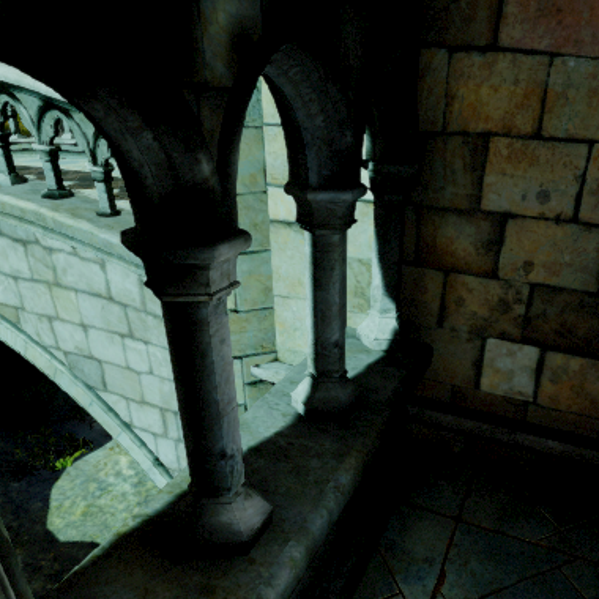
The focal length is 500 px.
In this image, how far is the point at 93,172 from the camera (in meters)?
5.42

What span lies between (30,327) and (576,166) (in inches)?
244

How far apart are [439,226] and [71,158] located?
26.6 feet

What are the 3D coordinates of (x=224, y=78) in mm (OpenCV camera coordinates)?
(-196, -620, 1537)

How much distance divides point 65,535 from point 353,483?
391 inches

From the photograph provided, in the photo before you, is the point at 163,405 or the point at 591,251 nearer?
the point at 591,251

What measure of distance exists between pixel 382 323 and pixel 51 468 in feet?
35.6

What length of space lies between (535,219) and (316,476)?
6.84 feet

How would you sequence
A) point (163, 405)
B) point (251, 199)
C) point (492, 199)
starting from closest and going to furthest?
point (492, 199) → point (251, 199) → point (163, 405)

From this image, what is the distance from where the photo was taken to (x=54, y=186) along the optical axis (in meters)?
5.83

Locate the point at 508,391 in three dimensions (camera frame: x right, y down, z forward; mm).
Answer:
(1571, 694, 3544)

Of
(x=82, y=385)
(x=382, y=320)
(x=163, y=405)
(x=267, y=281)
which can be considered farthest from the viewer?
(x=82, y=385)

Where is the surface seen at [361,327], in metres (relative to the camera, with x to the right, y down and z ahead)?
(0.47, 0.21, 3.62)

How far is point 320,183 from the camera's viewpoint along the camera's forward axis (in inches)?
91.2

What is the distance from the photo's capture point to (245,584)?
187 centimetres

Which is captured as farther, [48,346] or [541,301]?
[48,346]

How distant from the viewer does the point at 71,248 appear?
5723mm

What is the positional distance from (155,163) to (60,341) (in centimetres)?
559

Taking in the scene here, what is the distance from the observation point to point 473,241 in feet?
10.9

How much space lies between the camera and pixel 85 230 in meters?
5.29

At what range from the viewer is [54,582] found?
9.44m

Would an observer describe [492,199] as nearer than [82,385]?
Yes

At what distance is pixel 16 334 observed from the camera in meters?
6.69
